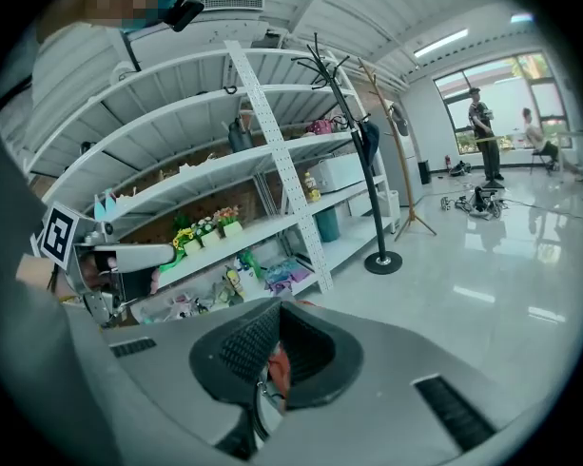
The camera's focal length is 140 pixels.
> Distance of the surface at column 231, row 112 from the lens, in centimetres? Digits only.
76.3
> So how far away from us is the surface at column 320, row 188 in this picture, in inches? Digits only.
46.7
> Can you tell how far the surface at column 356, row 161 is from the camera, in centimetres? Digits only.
109.4
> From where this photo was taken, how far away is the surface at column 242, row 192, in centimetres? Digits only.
130.5
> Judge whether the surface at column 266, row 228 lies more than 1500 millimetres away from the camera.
no
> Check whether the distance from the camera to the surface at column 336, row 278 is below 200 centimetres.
yes
